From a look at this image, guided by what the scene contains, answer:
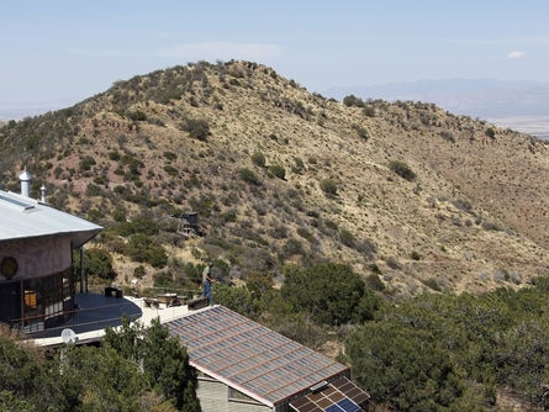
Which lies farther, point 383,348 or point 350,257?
point 350,257

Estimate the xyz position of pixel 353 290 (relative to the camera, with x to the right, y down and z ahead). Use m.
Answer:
(2.92, 3.14, 32.48)

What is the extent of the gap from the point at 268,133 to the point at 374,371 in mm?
49449

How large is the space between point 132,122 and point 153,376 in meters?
43.7

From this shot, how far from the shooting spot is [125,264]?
37582 mm

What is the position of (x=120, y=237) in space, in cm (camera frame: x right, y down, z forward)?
(-756, 154, 4212)

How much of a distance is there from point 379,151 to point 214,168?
82.3ft

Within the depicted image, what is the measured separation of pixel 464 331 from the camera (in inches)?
1127

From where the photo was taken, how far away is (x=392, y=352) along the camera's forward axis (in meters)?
23.0

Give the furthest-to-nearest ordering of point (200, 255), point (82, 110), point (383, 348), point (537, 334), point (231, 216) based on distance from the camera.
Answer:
point (82, 110), point (231, 216), point (200, 255), point (537, 334), point (383, 348)

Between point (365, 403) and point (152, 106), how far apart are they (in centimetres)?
4735

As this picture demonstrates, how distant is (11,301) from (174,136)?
4067 centimetres

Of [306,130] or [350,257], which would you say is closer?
[350,257]

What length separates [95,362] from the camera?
59.6 feet

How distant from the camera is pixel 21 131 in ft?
231

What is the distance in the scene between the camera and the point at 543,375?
26063 mm

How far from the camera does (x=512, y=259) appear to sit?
61.7 metres

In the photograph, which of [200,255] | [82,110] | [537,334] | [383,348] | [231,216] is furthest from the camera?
[82,110]

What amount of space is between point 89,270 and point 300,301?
8.30 m

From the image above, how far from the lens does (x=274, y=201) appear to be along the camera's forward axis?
190 ft

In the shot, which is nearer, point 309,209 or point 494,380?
point 494,380

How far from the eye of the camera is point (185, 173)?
186 feet

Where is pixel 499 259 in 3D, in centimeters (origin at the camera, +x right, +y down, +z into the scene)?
(1554, 373, 6147)
